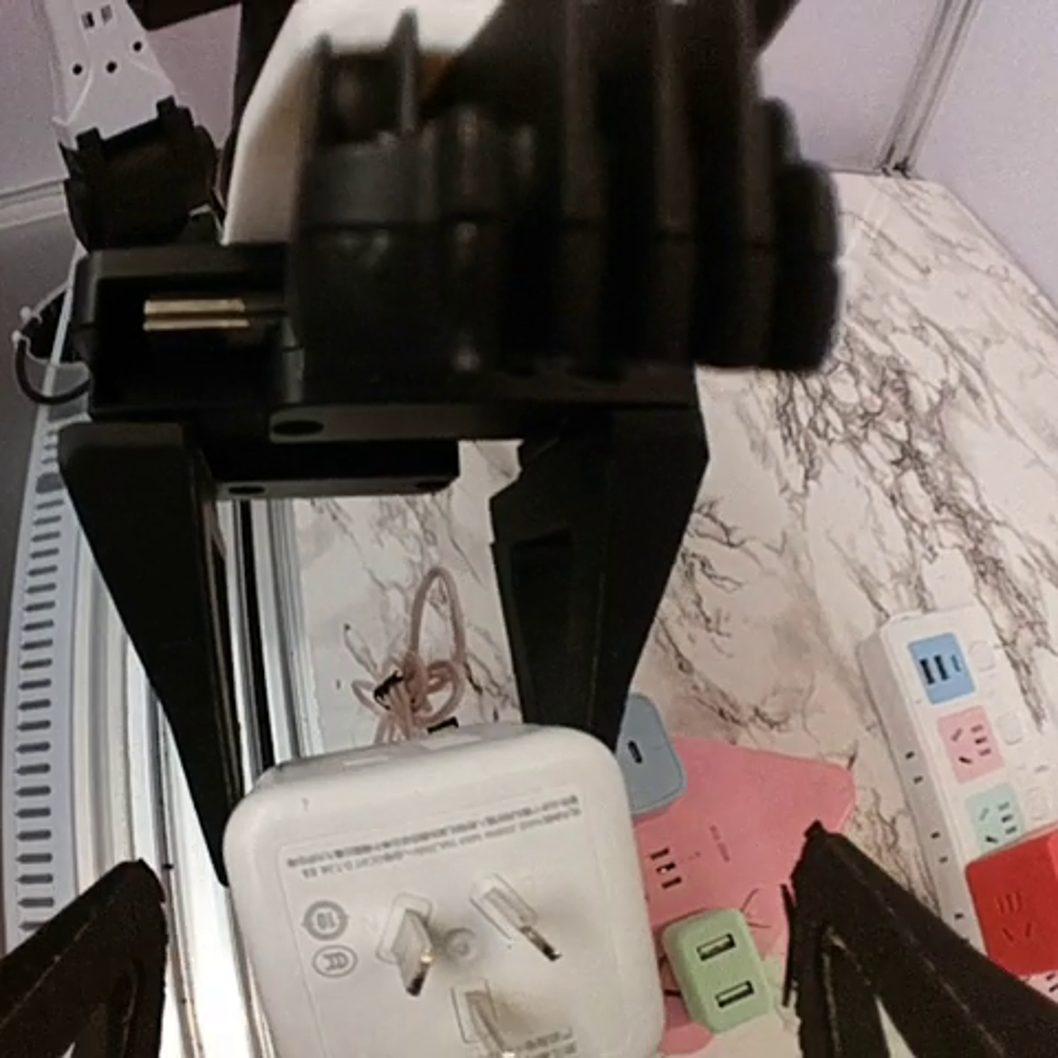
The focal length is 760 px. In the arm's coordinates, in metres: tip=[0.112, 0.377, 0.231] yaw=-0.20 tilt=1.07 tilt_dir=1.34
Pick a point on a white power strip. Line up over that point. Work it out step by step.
White power strip: pixel (984, 772)
Where the gripper would land: (467, 910)
Offset right in the image ≈ 0.261 m
Offset up in the image ≈ 0.059 m
Image right, in the arm's axes = (cos(yaw), sin(yaw)) = (cos(-0.20), sin(-0.20)) = (0.980, -0.199)
Image up, in the arm's axes = (-sin(yaw), cos(yaw)) = (0.199, 0.980)
Move = offset right × image right + offset up × image up = 0.261 × (0.980, -0.199) + 0.059 × (0.199, 0.980) = (0.268, 0.006) m
Goal = tip + move = (0.112, 0.377) + (0.268, 0.006) = (0.380, 0.383) m
Length of the move = √(0.268² + 0.006²) = 0.268 m
Lined up to begin with (within 0.02 m)? 0.268 ≥ 0.02, so no
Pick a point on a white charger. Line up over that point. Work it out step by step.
White charger: pixel (439, 891)
Where the gripper would land: (467, 910)
Offset right in the image ≈ -0.004 m
Offset up in the image ≈ 0.002 m
Image right, in the arm's axes = (cos(yaw), sin(yaw)) = (cos(-0.20), sin(-0.20)) = (0.980, -0.199)
Image up, in the arm's axes = (-sin(yaw), cos(yaw)) = (0.199, 0.980)
Move = offset right × image right + offset up × image up = -0.004 × (0.980, -0.199) + 0.002 × (0.199, 0.980) = (-0.004, 0.003) m
Goal = tip + move = (0.112, 0.377) + (-0.004, 0.003) = (0.108, 0.380) m
Length of the move = √((-0.004)² + 0.003²) = 0.005 m
Lined up to begin with (within 0.02 m)? 0.005 < 0.02, so yes
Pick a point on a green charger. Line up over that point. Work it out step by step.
Green charger: pixel (713, 957)
Where the gripper would land: (467, 910)
Offset right in the image ≈ 0.089 m
Offset up in the image ≈ -0.004 m
Image right, in the arm's axes = (cos(yaw), sin(yaw)) = (cos(-0.20), sin(-0.20)) = (0.980, -0.199)
Image up, in the arm's axes = (-sin(yaw), cos(yaw)) = (0.199, 0.980)
Move = offset right × image right + offset up × image up = 0.089 × (0.980, -0.199) + (-0.004) × (0.199, 0.980) = (0.086, -0.022) m
Goal = tip + move = (0.112, 0.377) + (0.086, -0.022) = (0.198, 0.355) m
Length of the move = √(0.086² + (-0.022)²) = 0.089 m
Lined up to begin with (within 0.02 m)? 0.089 ≥ 0.02, so no
